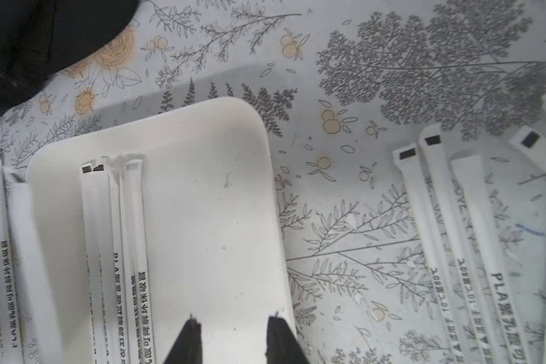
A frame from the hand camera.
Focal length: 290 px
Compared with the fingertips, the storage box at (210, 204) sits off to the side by 1.9 centimeters left.
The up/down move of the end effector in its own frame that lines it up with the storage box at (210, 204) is 2.8 centimeters down.
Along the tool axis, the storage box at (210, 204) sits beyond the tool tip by 11.8 centimeters.
